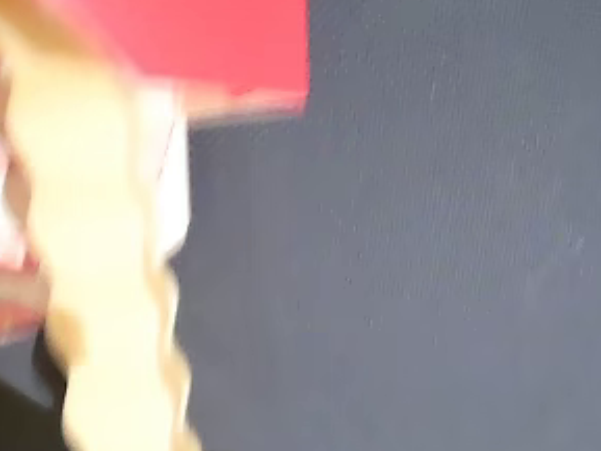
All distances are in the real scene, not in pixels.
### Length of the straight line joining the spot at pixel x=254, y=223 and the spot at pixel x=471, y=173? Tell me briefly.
2.9 cm

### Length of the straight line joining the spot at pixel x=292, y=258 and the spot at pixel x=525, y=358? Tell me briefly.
3.5 cm

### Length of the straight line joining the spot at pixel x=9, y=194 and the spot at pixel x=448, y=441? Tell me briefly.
6.7 cm

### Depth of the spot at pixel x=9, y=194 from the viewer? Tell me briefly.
I'd estimate 8.7 cm.

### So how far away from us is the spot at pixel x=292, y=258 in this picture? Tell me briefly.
The spot at pixel x=292, y=258 sits about 9.6 cm away.

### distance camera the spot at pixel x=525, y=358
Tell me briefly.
About 10.0 cm.

